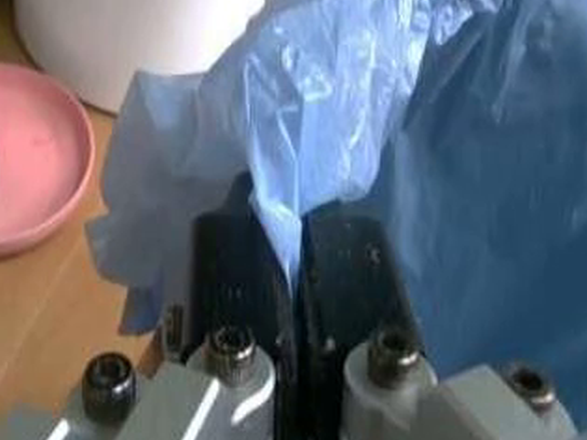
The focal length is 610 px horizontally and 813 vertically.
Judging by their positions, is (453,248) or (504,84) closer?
(504,84)

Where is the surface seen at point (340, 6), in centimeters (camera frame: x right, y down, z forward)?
(0.9, -3.4, 12.7)

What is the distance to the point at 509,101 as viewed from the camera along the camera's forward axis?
226mm

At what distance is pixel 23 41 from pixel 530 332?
665 millimetres

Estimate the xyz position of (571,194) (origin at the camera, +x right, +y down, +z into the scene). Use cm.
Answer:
(10.6, -0.8, 24.4)

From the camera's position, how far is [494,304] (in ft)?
0.89

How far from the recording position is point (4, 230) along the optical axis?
1.861ft

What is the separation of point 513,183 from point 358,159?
13.5 cm

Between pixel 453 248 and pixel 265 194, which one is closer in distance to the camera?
pixel 265 194

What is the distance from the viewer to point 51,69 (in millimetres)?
698

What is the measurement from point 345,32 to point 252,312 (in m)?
0.05

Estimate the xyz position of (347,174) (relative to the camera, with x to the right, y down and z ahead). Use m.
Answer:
(0.011, -0.007, 0.128)

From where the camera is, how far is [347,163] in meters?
0.13

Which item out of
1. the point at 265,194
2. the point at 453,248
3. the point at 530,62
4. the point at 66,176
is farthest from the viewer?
the point at 66,176

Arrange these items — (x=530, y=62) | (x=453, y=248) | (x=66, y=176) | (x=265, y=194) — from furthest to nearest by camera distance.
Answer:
(x=66, y=176), (x=453, y=248), (x=530, y=62), (x=265, y=194)

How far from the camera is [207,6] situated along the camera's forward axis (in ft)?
2.16

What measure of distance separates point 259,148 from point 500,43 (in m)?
0.14

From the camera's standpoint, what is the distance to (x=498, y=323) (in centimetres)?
27.5

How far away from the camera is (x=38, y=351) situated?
1.695 feet

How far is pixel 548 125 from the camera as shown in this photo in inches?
9.15

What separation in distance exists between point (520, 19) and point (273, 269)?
142 millimetres

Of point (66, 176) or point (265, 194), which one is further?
point (66, 176)

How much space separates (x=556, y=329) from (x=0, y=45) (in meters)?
0.68
